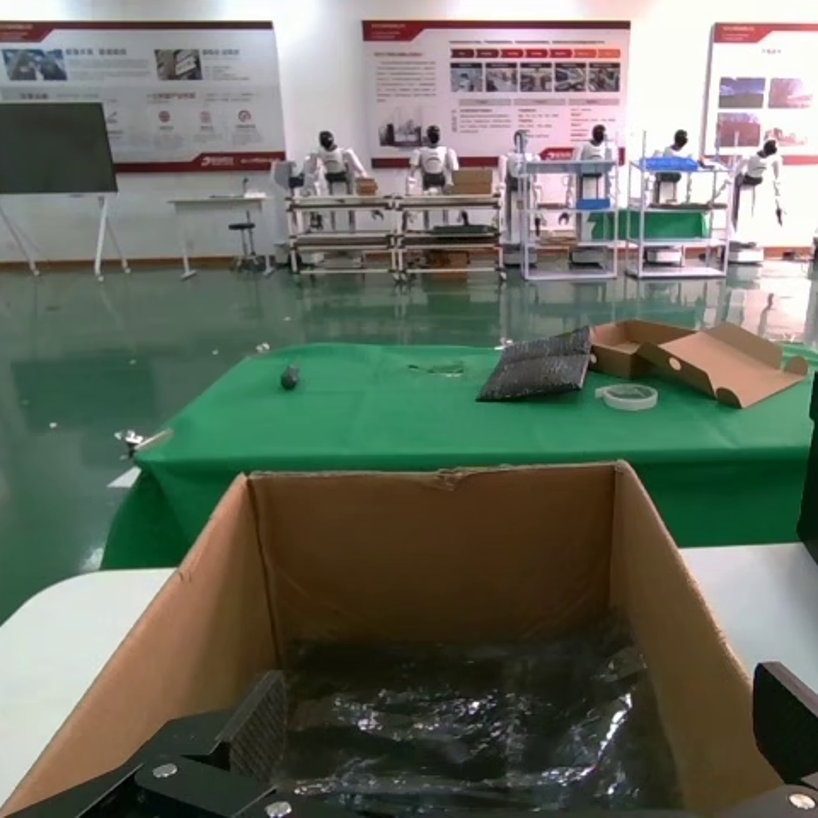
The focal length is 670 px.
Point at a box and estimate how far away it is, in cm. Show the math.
Location: (726, 362)
Edge pixels: (595, 329), (798, 382)
Apparent span = √((798 − 595)² + (382 − 329)²) = 210 px
Actual span ≈ 40.7 cm
Depth = focal length × actual span / apparent span = 670 × 40.7 / 210 = 129.9 cm
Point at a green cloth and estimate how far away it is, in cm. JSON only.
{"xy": [718, 467], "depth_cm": 91.3}
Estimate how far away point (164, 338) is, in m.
4.949
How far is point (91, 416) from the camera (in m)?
3.474
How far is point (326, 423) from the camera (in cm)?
101.1
